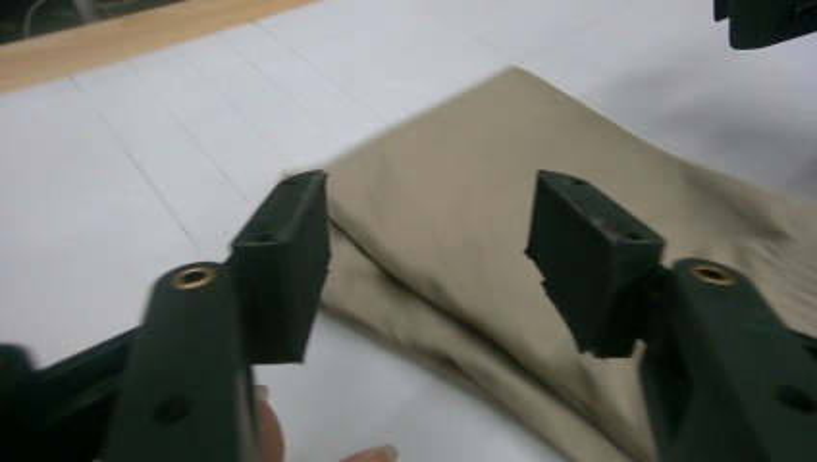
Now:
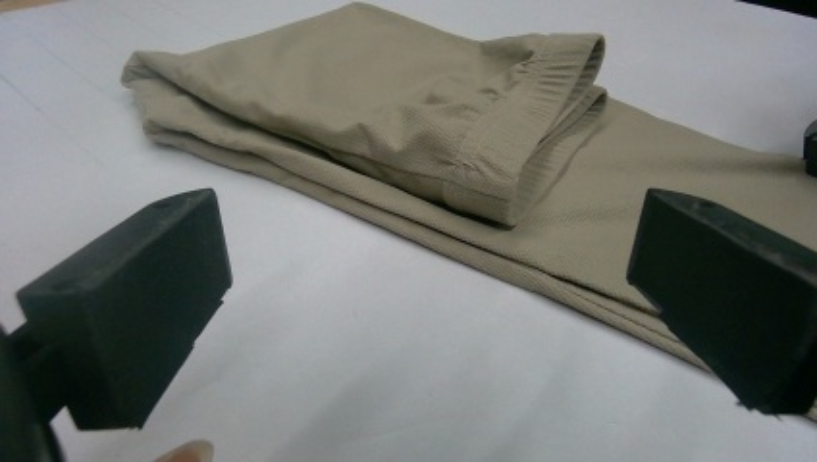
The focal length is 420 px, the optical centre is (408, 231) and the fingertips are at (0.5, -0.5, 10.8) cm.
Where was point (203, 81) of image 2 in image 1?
[367, 228]
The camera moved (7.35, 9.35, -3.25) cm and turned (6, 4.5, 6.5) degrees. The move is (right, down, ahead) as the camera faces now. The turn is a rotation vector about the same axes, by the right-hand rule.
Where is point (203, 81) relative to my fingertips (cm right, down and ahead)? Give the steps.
Same point in image 1: (367, 228)
Lens distortion: small
Without the rotation = (367, 228) rotated by (-6, -4.5, -6.5) degrees = (336, 279)
Shift in y = 279 − 81 = 198 px
Pixels from centre = 279 − 231 = 48 px
Depth = (focal length × move down − pixels from centre × move ahead) ÷ shift = (420 × 9.35 − 48 × (-3.25)) ÷ 198 = (3927 − (-156)) ÷ 198 = 4083 ÷ 198 = 20.6 cm
Right of the camera = (x − centre x) × depth ÷ focal length = (203 − 408) × 20.6 ÷ 420 = -10.1 cm
Down from the camera = (y − centre y) × depth ÷ focal length = (81 − 231) × 20.6 ÷ 420 = -7.4 cm
From the fingertips = (right, down, depth) − fingertips = (-10.1, -7.4, 20.6) − (0.5, -0.5, 10.8) = (-10.6, -6.9, 9.8) cm
Would closing now pinch that exact spot? no
